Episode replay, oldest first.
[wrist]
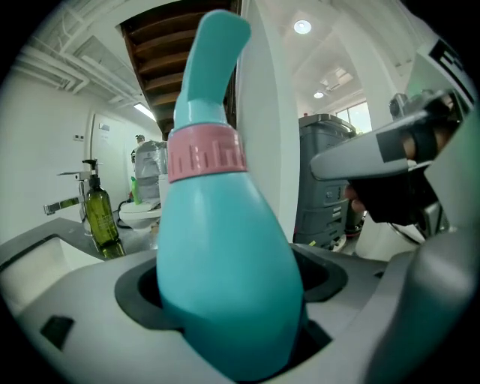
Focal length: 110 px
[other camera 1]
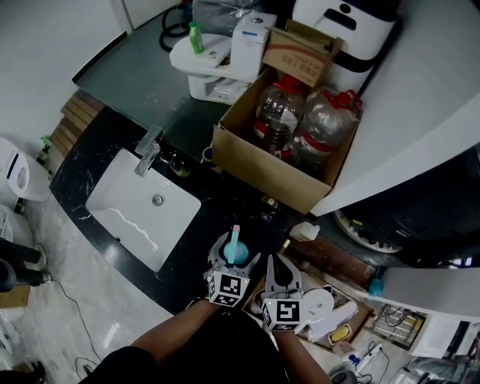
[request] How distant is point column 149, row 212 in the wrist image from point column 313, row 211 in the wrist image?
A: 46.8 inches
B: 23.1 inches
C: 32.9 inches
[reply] A
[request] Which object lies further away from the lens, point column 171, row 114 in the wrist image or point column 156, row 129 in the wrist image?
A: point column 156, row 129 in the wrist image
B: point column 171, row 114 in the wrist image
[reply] A
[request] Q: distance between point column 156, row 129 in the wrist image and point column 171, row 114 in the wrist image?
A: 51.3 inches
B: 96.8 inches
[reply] B
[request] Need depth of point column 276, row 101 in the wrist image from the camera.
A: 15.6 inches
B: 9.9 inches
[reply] A
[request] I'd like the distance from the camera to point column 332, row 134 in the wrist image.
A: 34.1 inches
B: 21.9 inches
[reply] B
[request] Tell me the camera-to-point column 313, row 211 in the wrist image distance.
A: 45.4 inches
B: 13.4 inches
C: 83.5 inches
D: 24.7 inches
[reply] D
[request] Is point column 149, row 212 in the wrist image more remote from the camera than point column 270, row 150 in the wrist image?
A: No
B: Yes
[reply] B
